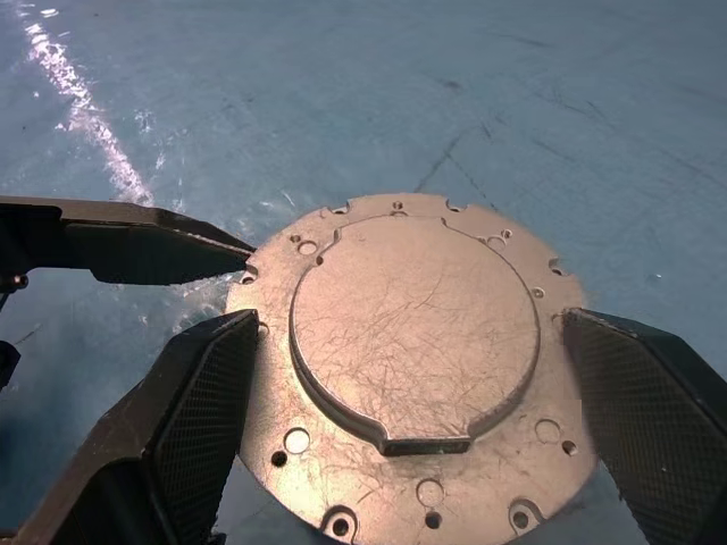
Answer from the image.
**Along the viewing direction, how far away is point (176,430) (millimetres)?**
Approx. 65 millimetres.

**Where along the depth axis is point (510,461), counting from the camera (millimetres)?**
Approx. 83 millimetres.

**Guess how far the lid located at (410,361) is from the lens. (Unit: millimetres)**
Approx. 91 millimetres.

